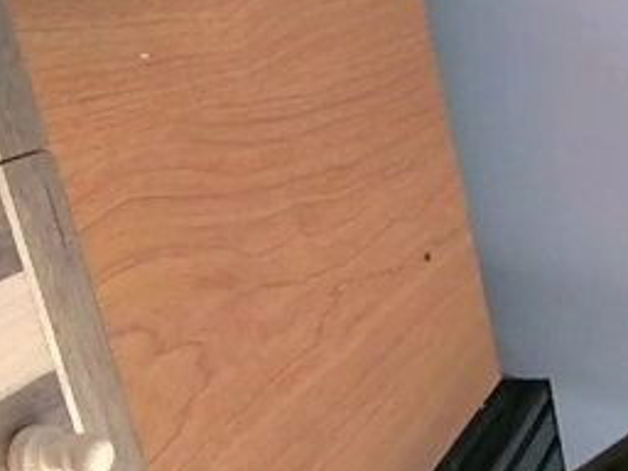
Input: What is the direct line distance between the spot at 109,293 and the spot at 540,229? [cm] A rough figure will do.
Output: 41 centimetres
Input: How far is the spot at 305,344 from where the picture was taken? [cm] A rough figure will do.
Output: Around 43 centimetres.
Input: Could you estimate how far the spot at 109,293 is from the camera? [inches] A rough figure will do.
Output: Estimated at 13 inches.
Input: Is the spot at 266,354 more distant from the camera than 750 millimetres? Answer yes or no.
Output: no
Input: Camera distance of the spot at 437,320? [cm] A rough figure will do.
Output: It's 56 centimetres away.
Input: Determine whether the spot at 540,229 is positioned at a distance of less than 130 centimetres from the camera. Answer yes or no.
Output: yes
